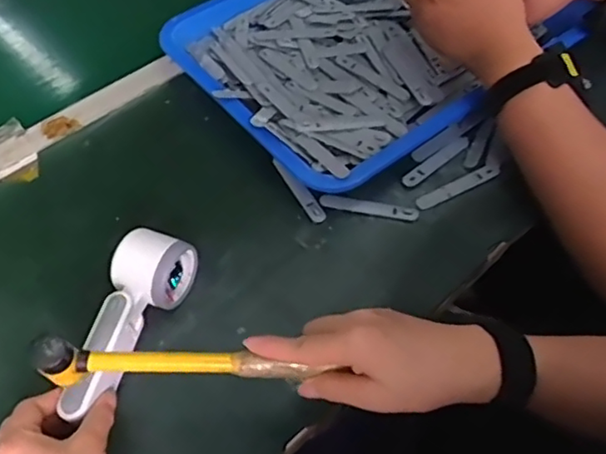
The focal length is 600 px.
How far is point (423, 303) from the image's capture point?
535mm

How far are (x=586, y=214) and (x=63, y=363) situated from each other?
1.553 feet

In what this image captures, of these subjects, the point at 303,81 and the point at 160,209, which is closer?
the point at 160,209

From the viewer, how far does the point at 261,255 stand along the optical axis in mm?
570

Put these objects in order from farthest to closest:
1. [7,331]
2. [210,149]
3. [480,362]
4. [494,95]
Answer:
[210,149], [494,95], [7,331], [480,362]

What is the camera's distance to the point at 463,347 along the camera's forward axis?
1.303 ft

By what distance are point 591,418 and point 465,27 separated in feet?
1.23

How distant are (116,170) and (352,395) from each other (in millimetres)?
364

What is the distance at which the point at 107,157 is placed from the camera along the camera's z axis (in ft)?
2.08

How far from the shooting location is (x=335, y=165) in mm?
583

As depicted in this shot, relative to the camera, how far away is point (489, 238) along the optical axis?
22.67 inches

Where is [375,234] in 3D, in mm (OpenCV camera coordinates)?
(70, 7, 577)

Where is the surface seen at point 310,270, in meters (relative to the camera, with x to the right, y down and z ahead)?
(0.007, 0.040, 0.551)

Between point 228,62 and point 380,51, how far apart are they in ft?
0.57

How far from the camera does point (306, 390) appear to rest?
1.373 feet

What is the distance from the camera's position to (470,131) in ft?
2.16

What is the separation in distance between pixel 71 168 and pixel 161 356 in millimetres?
297

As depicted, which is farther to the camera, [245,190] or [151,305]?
[245,190]

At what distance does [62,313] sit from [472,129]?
1.476 feet

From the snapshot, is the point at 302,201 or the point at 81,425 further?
the point at 302,201

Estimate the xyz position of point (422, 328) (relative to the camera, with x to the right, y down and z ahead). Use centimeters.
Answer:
(8.0, 6.9, 40.7)

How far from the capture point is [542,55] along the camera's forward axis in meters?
0.58

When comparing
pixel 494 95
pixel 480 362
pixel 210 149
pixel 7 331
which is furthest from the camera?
pixel 210 149
